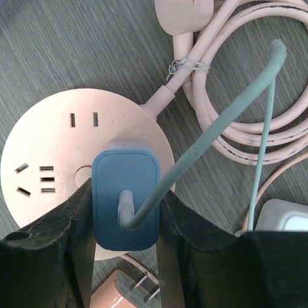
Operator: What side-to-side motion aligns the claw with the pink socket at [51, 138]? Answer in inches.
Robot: left: 1.7 in
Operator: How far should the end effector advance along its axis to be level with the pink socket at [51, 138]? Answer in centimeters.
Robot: 2.3 cm
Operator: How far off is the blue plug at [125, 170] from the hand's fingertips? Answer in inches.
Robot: 1.5 in
